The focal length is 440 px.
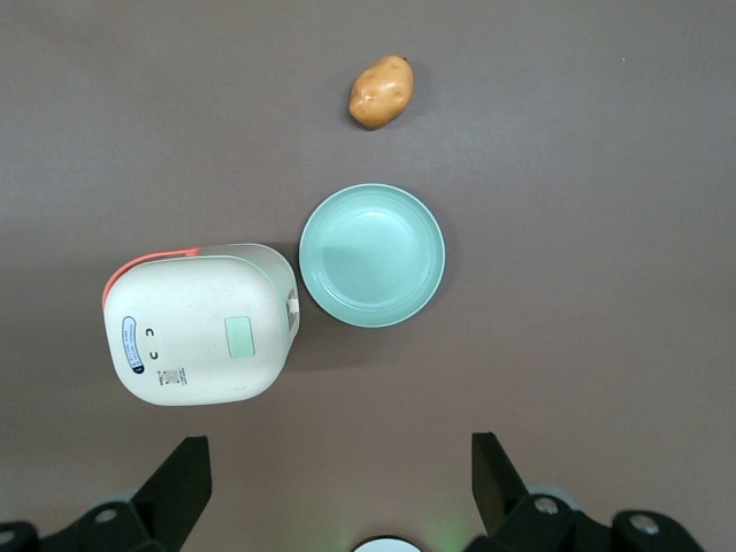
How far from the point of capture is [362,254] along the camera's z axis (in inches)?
24.64

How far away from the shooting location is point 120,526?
9.1 centimetres

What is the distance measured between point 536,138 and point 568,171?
6.5 centimetres

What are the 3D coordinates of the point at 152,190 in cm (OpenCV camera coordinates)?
(-30.6, -12.0, 61.2)

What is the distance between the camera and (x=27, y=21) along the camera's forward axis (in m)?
0.570

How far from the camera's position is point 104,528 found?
9.0cm

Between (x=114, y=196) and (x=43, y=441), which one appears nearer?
(x=114, y=196)

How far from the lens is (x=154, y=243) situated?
626 mm

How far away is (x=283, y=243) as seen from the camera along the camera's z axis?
2.056 feet

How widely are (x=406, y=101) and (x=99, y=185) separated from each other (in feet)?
1.429

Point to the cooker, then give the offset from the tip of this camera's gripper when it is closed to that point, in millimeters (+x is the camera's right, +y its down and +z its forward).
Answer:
[202, 328], offset (-167, 0, 303)

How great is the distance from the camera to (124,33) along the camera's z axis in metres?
0.573

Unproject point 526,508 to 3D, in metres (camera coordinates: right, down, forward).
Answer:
(0.033, 0.050, 0.094)

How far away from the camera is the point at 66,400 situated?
67.3 cm

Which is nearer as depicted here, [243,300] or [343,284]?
[243,300]

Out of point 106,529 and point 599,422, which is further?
point 599,422

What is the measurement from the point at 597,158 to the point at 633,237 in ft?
0.413

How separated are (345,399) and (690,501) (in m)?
0.587
